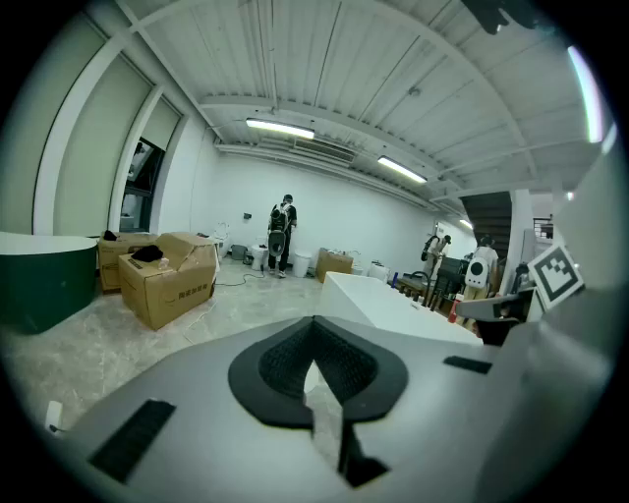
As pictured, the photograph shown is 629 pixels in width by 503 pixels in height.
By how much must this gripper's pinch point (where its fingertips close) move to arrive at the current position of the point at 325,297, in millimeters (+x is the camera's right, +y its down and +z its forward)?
(127, 465, 1372)

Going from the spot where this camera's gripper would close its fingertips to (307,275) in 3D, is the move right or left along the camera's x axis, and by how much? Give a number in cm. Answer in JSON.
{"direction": "left", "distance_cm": 13.7}

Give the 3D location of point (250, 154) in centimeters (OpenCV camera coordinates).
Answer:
(-154.0, -228.3, 314.0)

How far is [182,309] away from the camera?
3.302ft

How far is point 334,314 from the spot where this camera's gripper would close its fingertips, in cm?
121.3

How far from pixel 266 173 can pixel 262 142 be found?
0.730 metres

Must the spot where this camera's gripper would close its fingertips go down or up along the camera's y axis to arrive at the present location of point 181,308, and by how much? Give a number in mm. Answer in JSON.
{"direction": "down", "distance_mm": 494}

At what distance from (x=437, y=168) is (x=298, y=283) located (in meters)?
3.573

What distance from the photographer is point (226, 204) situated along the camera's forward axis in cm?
325.2

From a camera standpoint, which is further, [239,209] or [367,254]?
[367,254]

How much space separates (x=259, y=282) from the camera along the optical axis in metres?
2.313

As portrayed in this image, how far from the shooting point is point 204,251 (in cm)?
123.1

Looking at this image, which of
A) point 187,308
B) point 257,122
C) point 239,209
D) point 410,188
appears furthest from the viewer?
point 410,188

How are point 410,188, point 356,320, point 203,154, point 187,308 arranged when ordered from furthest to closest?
point 410,188
point 203,154
point 187,308
point 356,320

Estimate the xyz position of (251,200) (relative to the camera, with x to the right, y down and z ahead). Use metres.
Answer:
(-1.494, -1.127, 3.352)

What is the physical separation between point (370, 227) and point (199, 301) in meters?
3.962

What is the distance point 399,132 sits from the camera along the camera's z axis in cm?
188.0

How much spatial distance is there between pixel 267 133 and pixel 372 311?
365.5 cm

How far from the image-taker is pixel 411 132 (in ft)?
5.820

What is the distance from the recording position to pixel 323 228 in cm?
370.0

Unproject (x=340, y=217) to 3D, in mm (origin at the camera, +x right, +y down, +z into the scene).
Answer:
(715, -768, 3735)

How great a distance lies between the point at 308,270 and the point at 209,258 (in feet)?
7.973

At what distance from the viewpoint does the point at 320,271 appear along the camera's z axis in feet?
10.449

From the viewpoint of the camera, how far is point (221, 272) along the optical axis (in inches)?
88.85

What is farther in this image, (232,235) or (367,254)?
(367,254)

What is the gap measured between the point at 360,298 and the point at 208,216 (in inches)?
149.56

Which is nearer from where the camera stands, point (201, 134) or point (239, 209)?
point (201, 134)
